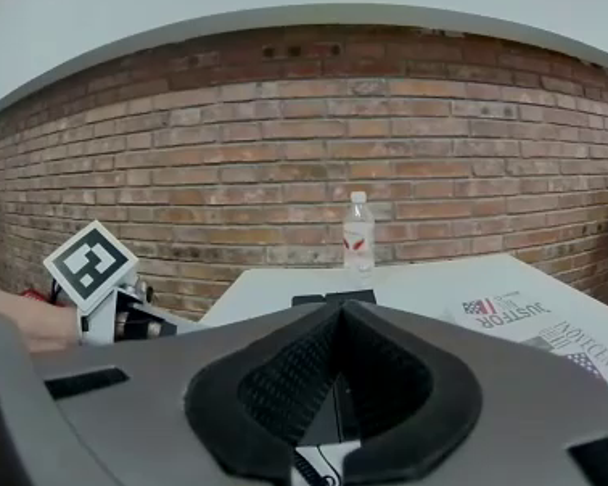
how far is the spot at (406, 332) from the spot at (135, 90) in real life
Measure in cm. Digits only.
97.9
Looking from the camera, how much further away is the spot at (517, 81) than the spot at (267, 325), in cm? Digits only.
37.1
How far from the spot at (560, 240) is the spot at (517, 81), in cm? Digits only.
58.4
Give the 3D distance separating the spot at (357, 309) and the spot at (267, 325). Measure in cm. Digits only.
3.8
